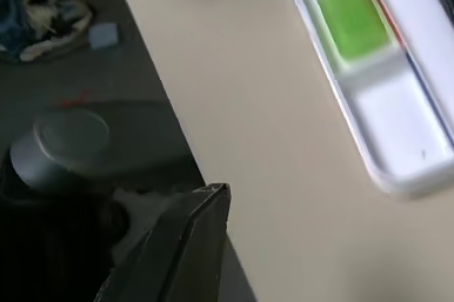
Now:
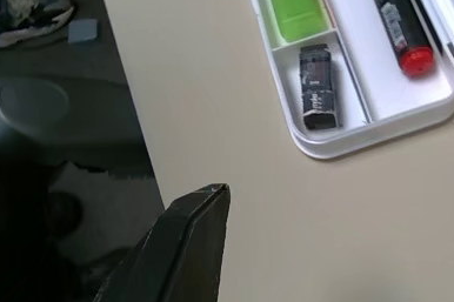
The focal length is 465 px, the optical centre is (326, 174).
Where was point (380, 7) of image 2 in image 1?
[450, 11]
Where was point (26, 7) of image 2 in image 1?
[46, 18]
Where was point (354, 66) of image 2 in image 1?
[430, 84]
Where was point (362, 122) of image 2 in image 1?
[447, 149]
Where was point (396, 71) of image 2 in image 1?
out of view
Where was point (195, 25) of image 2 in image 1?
[242, 50]
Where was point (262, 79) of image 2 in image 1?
[325, 106]
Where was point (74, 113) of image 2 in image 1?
[117, 139]
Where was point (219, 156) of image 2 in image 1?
[290, 199]
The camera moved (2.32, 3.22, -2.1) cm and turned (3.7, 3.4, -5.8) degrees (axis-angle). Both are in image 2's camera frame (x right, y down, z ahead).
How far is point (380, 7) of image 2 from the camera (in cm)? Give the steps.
In image 1: (450, 11)
Lens distortion: small
Corrected for the turn = (450, 11) rotated by (-3.7, -3.4, 5.8) degrees = (433, 58)
Parallax in x = 433 − 380 = 53 px
Pixels from centre = 433 − 326 = 107 px
Depth = (focal length × move right − pixels from centre × move ahead) ÷ parallax = (465 × 2.32 − 107 × (-2.1)) ÷ 53 = (1078.8 − (-224.7)) ÷ 53 = 1303.5 ÷ 53 = 24.6 cm
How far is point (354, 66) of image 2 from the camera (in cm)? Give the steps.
In image 1: (430, 84)
Lens distortion: small
Corrected for the turn = (430, 84) rotated by (-3.7, -3.4, 5.8) degrees = (407, 125)
Parallax in y = 125 − 66 = 59 px
Pixels from centre = 125 − 174 = -49 px
Depth = (focal length × move down − pixels from centre × move ahead) ÷ parallax = (465 × 3.22 − (-49) × (-2.1)) ÷ 59 = (1497.3 − 102.9) ÷ 59 = 1394.4 ÷ 59 = 23.6 cm
